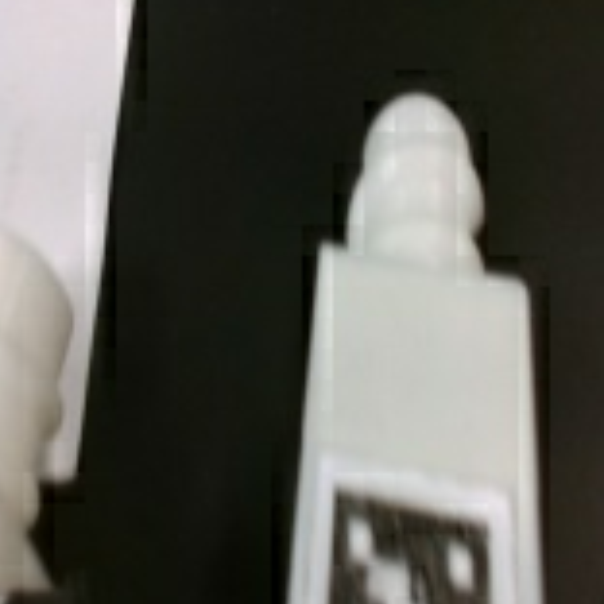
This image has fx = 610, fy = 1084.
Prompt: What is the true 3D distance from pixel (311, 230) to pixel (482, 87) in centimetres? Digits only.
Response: 5

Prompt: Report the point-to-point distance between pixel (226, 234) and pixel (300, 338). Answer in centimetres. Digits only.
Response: 2

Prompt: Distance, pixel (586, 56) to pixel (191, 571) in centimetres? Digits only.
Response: 11

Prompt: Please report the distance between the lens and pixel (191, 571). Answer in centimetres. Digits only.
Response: 11

